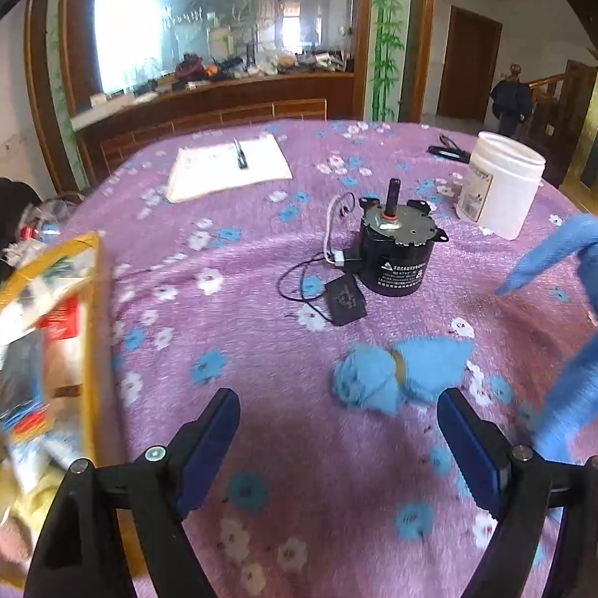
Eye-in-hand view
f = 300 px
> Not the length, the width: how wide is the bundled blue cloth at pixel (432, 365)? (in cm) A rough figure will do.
3
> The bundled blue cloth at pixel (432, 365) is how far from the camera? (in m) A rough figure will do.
0.17
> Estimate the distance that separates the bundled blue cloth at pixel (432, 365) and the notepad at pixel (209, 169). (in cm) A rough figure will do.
42
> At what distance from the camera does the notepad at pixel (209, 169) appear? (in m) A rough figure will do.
0.39
